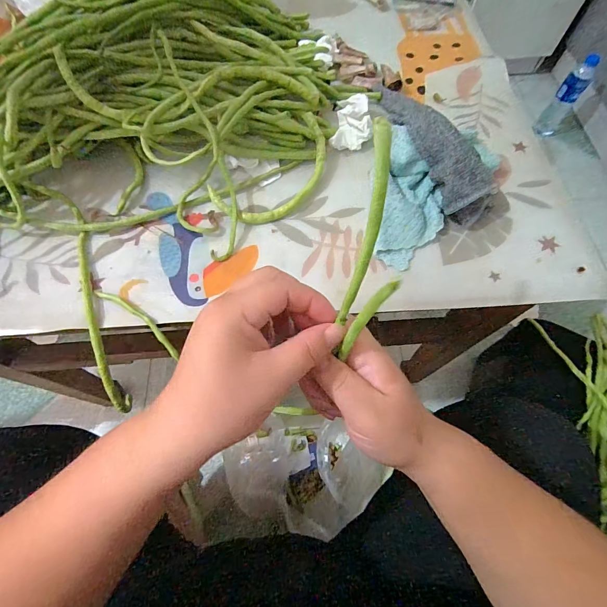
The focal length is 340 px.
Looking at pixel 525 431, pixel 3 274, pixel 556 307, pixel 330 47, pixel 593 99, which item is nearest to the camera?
pixel 3 274

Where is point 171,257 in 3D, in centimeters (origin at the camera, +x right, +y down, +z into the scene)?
(-12.9, -4.4, 33.4)

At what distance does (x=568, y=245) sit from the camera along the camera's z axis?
1.042 m

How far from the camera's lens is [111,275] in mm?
325

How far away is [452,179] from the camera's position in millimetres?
324

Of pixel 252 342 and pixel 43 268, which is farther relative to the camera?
pixel 43 268

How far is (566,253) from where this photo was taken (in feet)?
3.416

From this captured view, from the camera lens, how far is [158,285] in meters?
0.319

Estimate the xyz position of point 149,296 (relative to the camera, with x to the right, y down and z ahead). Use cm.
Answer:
(-14.0, -0.6, 31.3)

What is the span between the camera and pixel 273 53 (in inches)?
15.49

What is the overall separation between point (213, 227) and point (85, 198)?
0.477 ft

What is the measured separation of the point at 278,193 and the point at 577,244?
1061 millimetres

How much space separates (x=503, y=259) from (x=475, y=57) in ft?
1.076

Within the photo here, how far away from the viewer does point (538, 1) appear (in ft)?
3.921

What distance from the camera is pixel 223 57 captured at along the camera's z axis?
38.7cm

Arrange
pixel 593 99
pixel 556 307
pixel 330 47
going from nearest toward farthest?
pixel 330 47, pixel 556 307, pixel 593 99

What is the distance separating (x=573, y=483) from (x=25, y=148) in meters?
0.862

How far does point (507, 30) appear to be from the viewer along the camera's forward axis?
130.2 centimetres

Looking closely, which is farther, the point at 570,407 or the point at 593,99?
the point at 593,99

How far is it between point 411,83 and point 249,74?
0.224 metres

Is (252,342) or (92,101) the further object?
(92,101)

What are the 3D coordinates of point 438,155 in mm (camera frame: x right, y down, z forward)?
(132, -145, 337)

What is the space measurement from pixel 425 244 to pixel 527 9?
149.1 cm
